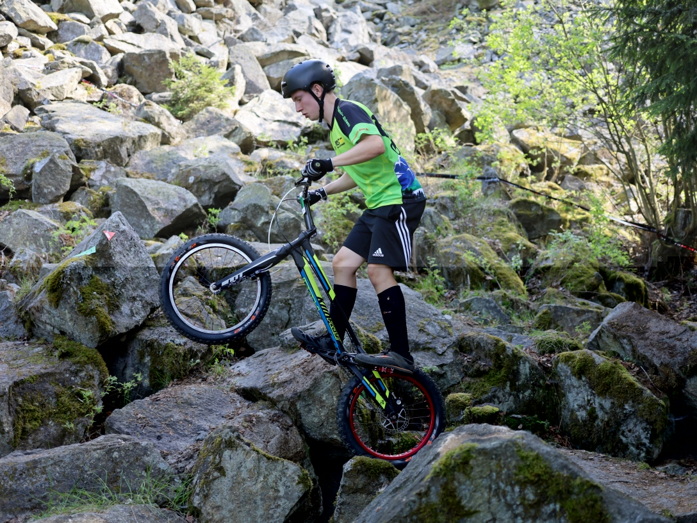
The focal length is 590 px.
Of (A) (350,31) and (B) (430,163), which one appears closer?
(B) (430,163)

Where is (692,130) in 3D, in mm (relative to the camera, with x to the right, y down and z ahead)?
(3787, -1441, 6469)

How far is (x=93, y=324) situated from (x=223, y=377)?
120 centimetres

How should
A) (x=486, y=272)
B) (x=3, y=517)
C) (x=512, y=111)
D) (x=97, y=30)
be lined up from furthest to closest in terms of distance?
(x=97, y=30) > (x=512, y=111) > (x=486, y=272) > (x=3, y=517)

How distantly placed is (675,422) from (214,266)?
14.0 ft

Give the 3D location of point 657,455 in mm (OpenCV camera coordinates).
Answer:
(2566, 1608, 4884)

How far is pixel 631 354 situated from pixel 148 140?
30.9 ft

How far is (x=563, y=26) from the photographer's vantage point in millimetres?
10582

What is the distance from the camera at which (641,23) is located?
19.5 ft

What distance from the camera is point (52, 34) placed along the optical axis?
16.3 metres

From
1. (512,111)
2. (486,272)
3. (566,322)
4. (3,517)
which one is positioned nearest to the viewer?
(3,517)

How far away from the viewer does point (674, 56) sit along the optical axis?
224 inches

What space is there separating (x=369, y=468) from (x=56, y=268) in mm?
3257

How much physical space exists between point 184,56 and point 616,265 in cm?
1216

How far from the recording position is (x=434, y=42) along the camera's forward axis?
26.8m

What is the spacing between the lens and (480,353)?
556cm

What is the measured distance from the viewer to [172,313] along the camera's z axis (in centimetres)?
458

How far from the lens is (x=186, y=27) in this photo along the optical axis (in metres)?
20.1

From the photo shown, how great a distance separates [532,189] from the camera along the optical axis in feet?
43.4

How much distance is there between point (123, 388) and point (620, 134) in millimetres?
9953

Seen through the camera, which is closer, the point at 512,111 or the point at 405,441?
the point at 405,441

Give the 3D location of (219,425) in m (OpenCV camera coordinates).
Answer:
(-0.97, 1.24, 4.45)

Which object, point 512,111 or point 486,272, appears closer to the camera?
point 486,272
